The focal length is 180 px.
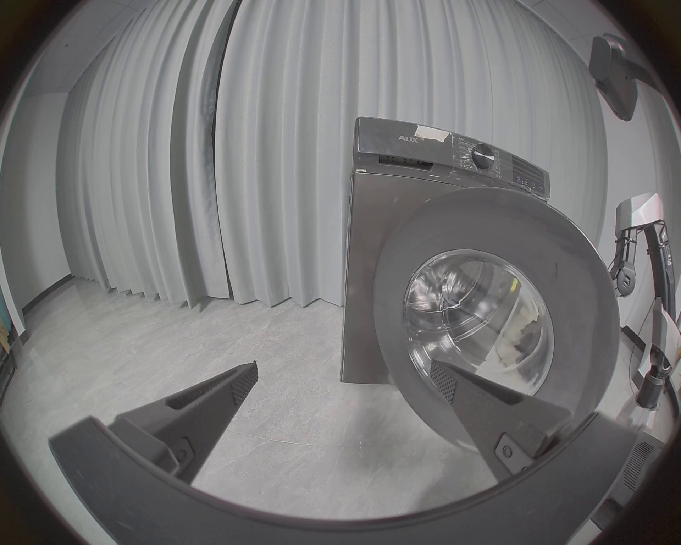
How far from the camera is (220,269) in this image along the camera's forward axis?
1004mm

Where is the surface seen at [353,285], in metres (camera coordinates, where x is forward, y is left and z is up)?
(0.470, -0.035, -0.035)

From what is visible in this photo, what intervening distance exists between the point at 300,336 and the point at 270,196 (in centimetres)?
73.4

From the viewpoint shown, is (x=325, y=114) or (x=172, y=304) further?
(x=172, y=304)

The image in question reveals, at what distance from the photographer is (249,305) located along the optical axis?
43.63 inches

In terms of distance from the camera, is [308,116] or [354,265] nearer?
[354,265]

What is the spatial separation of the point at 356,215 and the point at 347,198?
1.656 ft

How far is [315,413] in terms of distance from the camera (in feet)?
1.762

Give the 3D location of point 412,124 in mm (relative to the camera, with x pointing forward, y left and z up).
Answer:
(311, -154, 314)

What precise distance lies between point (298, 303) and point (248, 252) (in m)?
0.431

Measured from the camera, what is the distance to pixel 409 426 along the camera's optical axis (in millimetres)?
489

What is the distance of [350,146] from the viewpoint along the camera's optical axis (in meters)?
0.759

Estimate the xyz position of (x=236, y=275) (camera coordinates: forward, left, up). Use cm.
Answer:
(101.6, 61.4, -2.3)

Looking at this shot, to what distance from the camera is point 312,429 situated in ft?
1.587

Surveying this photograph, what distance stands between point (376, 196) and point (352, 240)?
112 mm

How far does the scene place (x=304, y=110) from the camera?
2.285 feet

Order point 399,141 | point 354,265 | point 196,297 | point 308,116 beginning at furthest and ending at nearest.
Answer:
point 196,297 > point 308,116 > point 354,265 > point 399,141

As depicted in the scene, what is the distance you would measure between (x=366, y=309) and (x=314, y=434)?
1.456ft

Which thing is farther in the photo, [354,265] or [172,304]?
[172,304]

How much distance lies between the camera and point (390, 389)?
63.4 cm

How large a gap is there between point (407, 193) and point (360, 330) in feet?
1.262

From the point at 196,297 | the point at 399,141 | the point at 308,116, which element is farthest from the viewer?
the point at 196,297

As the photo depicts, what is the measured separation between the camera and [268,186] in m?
0.852
